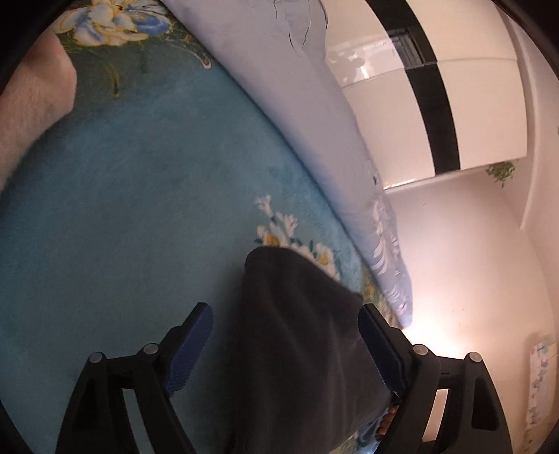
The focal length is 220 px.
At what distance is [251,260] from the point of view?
0.20 metres

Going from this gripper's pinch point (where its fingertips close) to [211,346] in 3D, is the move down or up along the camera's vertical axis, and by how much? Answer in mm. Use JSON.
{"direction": "down", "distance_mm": 47}

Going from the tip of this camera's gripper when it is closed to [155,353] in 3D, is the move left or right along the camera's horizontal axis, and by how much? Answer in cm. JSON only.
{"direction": "left", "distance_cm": 5.0}

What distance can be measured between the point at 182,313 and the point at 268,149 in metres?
0.25

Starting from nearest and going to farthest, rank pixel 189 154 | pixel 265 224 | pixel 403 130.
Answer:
1. pixel 189 154
2. pixel 265 224
3. pixel 403 130

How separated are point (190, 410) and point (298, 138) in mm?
390

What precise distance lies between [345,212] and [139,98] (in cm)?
42.9

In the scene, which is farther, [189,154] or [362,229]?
[362,229]

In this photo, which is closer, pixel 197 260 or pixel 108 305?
pixel 108 305

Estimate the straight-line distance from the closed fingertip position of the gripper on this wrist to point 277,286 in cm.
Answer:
6.5

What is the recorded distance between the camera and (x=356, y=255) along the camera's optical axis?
1.884 ft

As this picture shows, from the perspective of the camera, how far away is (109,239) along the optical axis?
0.11 meters

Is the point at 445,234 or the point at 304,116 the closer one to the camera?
the point at 304,116

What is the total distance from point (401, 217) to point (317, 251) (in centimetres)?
292.4

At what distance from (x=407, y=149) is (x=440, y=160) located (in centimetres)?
34.8

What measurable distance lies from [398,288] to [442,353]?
1514 mm

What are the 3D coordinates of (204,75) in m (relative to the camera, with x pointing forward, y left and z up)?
(0.202, 0.102, 0.222)

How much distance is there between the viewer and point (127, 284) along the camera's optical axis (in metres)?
0.11

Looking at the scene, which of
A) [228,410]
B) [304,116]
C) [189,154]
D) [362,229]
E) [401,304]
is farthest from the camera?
[401,304]

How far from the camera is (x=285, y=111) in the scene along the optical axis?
30.2 centimetres

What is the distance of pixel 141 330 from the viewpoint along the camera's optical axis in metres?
0.11

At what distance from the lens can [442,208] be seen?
2.39 metres

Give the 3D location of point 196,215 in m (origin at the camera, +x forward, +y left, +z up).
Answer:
(0.175, 0.074, 0.027)

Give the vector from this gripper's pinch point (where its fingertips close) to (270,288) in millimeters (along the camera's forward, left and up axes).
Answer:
(61, 11, -3)

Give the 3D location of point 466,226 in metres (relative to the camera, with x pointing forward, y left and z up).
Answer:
(2.021, -2.377, 0.259)

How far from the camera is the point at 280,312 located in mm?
181

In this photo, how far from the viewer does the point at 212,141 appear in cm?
20.6
